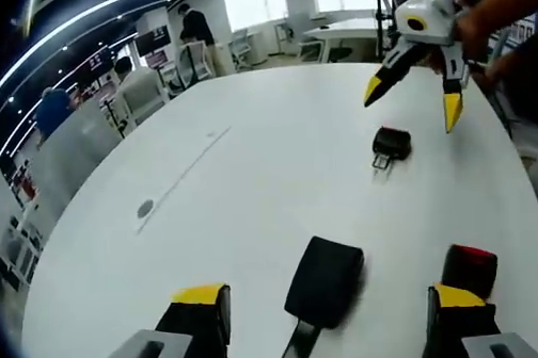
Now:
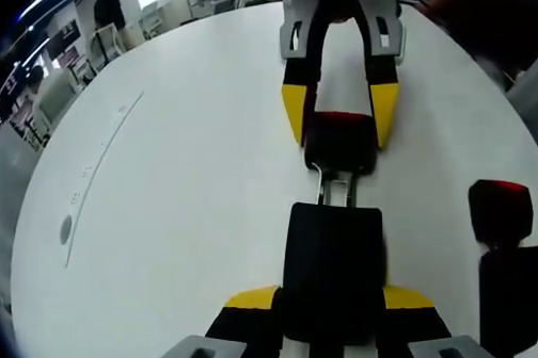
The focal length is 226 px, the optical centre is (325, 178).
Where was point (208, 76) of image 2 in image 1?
[285, 128]
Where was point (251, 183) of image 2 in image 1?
[298, 217]
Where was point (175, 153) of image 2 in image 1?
[251, 183]
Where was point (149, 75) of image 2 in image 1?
[237, 110]
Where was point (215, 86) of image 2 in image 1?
[289, 139]
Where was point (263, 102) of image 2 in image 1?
[321, 161]
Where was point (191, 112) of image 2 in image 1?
[268, 155]
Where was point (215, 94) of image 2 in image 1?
[288, 145]
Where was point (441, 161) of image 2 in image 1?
[437, 227]
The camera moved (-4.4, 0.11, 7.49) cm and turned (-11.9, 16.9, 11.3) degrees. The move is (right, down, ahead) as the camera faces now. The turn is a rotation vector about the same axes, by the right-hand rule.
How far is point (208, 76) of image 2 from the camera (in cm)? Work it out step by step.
Same point in image 1: (285, 128)
Lens distortion: too large to triangulate
Depth ≈ 26.3 cm
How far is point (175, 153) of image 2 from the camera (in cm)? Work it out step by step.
Same point in image 1: (251, 183)
Lens distortion: too large to triangulate
Depth ≈ 18.7 cm
